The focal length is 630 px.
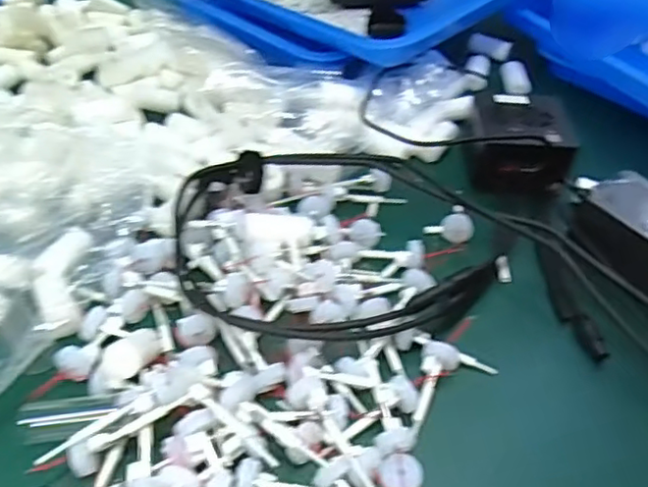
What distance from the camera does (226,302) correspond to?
376 mm

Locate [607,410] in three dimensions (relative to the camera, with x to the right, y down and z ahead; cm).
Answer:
(17.3, 10.2, 38.5)

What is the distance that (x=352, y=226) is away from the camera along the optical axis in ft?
1.480

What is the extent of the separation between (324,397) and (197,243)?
0.493 feet

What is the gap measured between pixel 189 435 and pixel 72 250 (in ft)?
0.523

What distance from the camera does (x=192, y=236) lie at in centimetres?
42.9

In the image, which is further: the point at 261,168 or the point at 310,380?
the point at 261,168

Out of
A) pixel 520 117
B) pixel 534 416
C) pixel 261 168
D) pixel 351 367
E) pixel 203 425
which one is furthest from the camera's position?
pixel 520 117

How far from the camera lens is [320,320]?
389mm

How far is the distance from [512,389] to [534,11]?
0.416 m

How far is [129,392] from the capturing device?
1.125ft

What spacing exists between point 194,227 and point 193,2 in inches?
13.88

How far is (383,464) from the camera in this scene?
12.93 inches

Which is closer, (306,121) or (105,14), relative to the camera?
(306,121)

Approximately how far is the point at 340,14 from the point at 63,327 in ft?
1.512

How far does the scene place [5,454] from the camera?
1.086 feet

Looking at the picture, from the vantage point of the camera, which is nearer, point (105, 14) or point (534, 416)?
point (534, 416)

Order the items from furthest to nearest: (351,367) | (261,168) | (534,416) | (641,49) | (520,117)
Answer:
1. (641,49)
2. (520,117)
3. (261,168)
4. (534,416)
5. (351,367)

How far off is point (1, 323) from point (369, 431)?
0.223 metres

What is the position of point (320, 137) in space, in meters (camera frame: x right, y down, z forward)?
(-0.003, -0.087, 0.520)

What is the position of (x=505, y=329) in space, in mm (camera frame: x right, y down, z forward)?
(121, 57, 419)

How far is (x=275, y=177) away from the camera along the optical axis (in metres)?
0.449

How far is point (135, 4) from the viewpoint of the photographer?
0.667 metres
